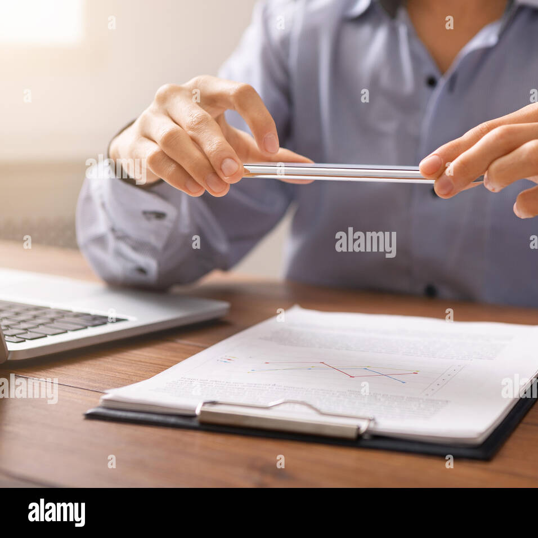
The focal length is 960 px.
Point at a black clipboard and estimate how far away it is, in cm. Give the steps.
Position in the image: (366, 440)
Edge pixels: (84, 414), (530, 407)
Size in pixels = sqrt((530 - 84)^2 + (414 - 407)^2) = 446 px
Physical size ≈ 25.1 cm
Distance = focal length * physical size / size in pixels = 960 * 25.1 / 446 = 54.0 cm
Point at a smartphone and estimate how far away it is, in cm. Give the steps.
Position in the image: (336, 173)
Edge pixels: (243, 167), (434, 180)
Size in pixels = sqrt((434 - 243)^2 + (180 - 167)^2) = 191 px
Physical size ≈ 12.5 cm
Distance = focal length * physical size / size in pixels = 960 * 12.5 / 191 = 62.8 cm
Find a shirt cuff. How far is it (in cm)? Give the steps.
Position in the image: (134, 207)
Edge pixels: (89, 176), (170, 232)
Size in pixels = sqrt((170 - 89)^2 + (232 - 176)^2) = 98 px
Physical size ≈ 8.7 cm
Distance = focal length * physical size / size in pixels = 960 * 8.7 / 98 = 85.2 cm
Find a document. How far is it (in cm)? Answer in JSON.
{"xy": [361, 372], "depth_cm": 61.3}
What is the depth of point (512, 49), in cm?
97.3
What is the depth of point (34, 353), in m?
0.643
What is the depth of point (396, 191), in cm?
99.8
